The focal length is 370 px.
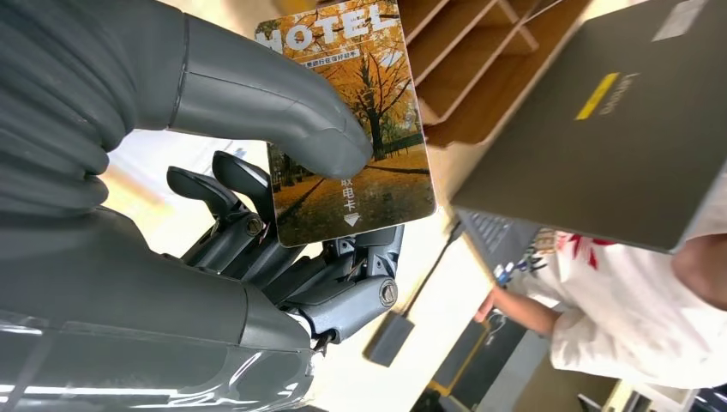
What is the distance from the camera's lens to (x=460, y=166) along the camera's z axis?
469 mm

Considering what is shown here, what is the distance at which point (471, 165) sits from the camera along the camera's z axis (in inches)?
18.70

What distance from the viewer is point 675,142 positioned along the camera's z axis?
0.295 meters

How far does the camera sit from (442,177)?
461 millimetres

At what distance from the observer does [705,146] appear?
27.6 cm
